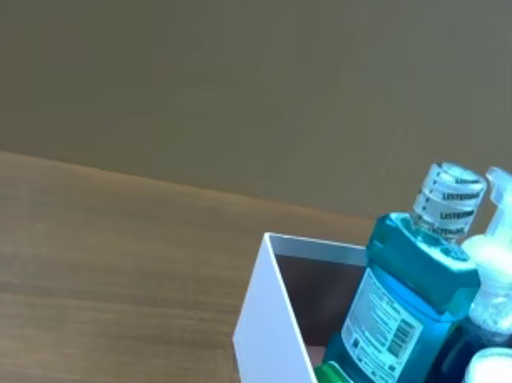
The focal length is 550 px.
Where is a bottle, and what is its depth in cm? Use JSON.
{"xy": [419, 285], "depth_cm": 30.0}
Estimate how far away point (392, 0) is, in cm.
53.8
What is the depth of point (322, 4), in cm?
53.3
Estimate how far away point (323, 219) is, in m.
0.634
